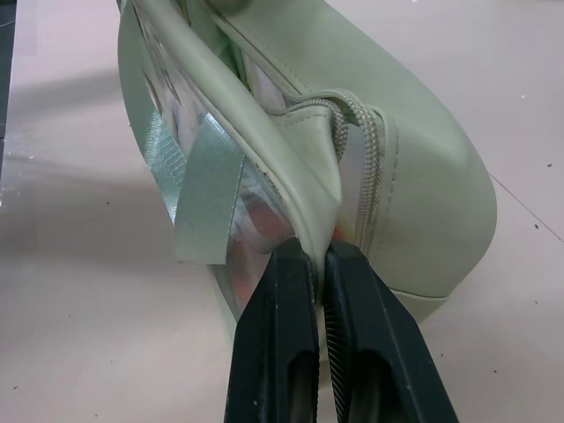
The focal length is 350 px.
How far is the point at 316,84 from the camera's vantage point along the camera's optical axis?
11.4 cm

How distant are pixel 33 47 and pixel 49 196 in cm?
28.0

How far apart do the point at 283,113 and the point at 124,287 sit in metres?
0.179

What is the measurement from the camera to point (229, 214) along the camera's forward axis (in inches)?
4.99

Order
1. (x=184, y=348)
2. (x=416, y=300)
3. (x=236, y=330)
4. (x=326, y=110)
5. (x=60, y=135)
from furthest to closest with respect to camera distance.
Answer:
(x=60, y=135)
(x=184, y=348)
(x=416, y=300)
(x=326, y=110)
(x=236, y=330)

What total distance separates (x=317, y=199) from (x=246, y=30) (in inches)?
3.30

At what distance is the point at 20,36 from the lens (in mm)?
452

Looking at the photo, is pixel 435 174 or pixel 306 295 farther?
pixel 435 174

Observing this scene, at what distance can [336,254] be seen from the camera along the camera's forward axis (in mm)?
79

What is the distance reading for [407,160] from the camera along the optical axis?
95 millimetres

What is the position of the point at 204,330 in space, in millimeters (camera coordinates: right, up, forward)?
(-44, -73, 208)

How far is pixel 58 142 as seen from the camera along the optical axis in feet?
1.057

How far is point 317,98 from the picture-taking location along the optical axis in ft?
0.334

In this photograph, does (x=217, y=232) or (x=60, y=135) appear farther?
(x=60, y=135)

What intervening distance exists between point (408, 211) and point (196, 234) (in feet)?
0.272

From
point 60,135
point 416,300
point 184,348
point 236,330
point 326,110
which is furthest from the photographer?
point 60,135

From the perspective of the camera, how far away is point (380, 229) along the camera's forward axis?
0.103m

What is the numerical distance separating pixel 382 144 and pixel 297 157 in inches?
0.92

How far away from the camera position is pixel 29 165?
0.304 m

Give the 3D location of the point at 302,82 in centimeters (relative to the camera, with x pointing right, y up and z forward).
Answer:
(0.8, 4.2, 11.5)

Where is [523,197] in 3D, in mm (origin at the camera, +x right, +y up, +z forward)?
(183, 9, 256)

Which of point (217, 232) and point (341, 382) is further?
point (217, 232)

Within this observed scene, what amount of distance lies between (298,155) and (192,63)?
4.2 cm
